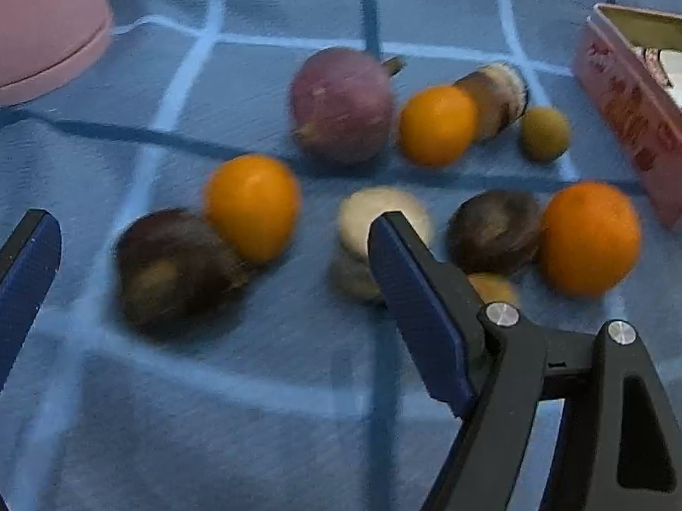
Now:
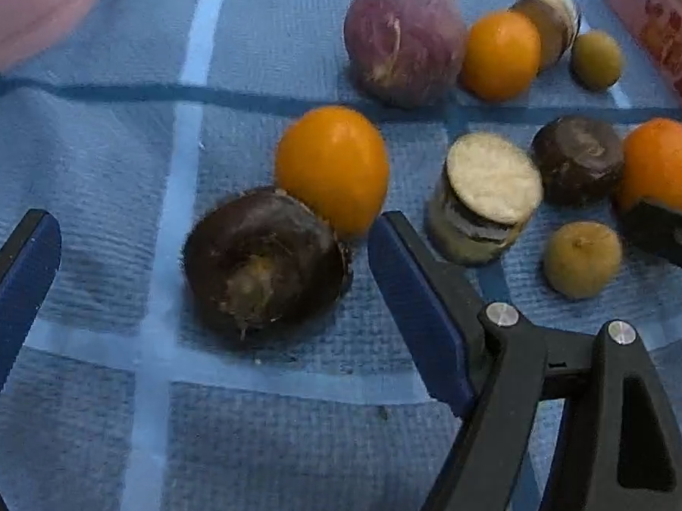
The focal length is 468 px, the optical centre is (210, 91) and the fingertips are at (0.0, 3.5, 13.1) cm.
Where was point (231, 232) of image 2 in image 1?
[143, 240]
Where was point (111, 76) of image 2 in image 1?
[98, 117]
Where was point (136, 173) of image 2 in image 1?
[101, 194]
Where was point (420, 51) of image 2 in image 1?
[342, 115]
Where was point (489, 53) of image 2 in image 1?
[424, 123]
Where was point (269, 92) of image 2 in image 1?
[225, 143]
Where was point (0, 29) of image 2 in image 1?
[17, 69]
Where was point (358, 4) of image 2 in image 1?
[299, 72]
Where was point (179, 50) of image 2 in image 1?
[156, 101]
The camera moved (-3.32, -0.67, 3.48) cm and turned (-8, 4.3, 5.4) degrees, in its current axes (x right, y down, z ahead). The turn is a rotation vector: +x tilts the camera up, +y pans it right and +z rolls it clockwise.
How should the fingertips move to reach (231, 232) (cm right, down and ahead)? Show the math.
In image 1: (143, 240)
Lens distortion: small
Without the rotation = (143, 240) rotated by (8, -4.3, -5.4) degrees = (121, 179)
Shift in x = 121 - 231 = -110 px
Pixels from centre = 121 - 210 = -89 px
Depth = (focal length × move right - pixels from centre × move ahead) / shift = (468 × (-3.32) - (-89) × 3.48) / (-110) = (-1553.76 - (-309.72)) / (-110) = -1244.04 / (-110) = 11.3 cm
Right of the camera = (x - centre x) × depth / focal length = (231 - 210) × 11.3 / 468 = 0.5 cm
Down from the camera = (y - centre y) × depth / focal length = (232 - 91) × 11.3 / 468 = 3.4 cm
From the fingertips = (right, down, depth) - fingertips = (0.5, 3.4, 11.3) - (0.0, 3.5, 13.1) = (0.5, -0.1, -1.8) cm
Would the fingertips close on that exact spot? yes
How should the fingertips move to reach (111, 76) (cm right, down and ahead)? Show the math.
In image 1: (98, 117)
Lens distortion: small
Without the rotation = (98, 117) rotated by (8, -4.3, -5.4) degrees = (60, 64)
Shift in x = 60 - 111 = -51 px
Pixels from centre = 60 - 210 = -150 px
Depth = (focal length × move right - pixels from centre × move ahead) / shift = (468 × (-3.32) - (-150) × 3.48) / (-51) = (-1553.76 - (-522)) / (-51) = -1031.76 / (-51) = 20.2 cm
Right of the camera = (x - centre x) × depth / focal length = (111 - 210) × 20.2 / 468 = -4.3 cm
Down from the camera = (y - centre y) × depth / focal length = (76 - 91) × 20.2 / 468 = -0.6 cm
From the fingertips = (right, down, depth) - fingertips = (-4.3, -0.6, 20.2) - (0.0, 3.5, 13.1) = (-4.3, -4.1, 7.1) cm
Would the fingertips close on that exact spot? no
